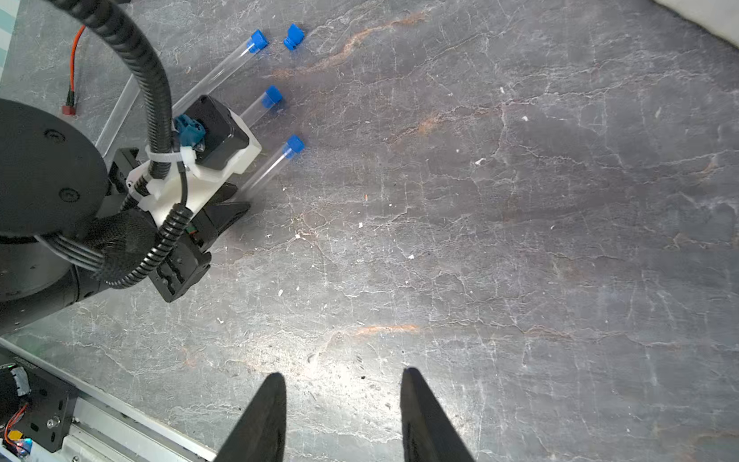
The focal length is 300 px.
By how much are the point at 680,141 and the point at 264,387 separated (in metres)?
0.316

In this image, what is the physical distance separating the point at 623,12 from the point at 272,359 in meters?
0.408

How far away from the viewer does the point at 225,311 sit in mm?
301

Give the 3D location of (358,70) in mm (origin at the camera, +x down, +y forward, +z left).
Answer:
(-150, 297, 12)

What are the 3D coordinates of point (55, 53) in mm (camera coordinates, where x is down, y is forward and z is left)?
(-251, 401, 477)

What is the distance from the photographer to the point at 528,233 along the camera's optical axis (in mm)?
254

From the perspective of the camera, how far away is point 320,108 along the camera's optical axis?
30.1 cm

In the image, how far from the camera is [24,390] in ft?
1.094

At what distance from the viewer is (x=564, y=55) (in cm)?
26.2

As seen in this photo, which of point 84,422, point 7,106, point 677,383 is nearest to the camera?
point 7,106

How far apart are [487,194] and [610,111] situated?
0.106 m

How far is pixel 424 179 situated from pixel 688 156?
18.4cm

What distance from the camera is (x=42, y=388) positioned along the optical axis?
1.091 ft

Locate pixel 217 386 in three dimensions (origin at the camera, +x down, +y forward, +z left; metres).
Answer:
(0.148, 0.295, 0.157)

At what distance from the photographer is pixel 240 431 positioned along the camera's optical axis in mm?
71

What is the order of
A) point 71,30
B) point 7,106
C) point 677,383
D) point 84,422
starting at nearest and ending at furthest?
point 7,106 → point 677,383 → point 84,422 → point 71,30

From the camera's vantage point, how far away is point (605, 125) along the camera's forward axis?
9.89 inches

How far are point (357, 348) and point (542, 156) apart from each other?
0.217 m

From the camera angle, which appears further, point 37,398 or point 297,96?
point 37,398

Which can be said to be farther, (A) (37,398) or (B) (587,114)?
(A) (37,398)

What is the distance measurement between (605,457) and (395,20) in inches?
14.74

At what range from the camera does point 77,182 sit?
0.403 ft
